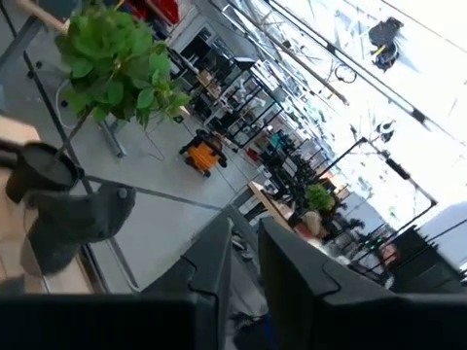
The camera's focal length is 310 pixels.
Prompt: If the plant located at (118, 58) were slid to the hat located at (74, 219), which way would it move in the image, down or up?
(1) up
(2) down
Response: 2

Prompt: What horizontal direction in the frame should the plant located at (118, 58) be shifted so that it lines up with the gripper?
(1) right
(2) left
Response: 1

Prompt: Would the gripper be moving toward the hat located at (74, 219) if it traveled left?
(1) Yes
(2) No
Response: 1

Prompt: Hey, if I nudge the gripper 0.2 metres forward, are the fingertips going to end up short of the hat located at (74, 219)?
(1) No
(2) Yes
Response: 2

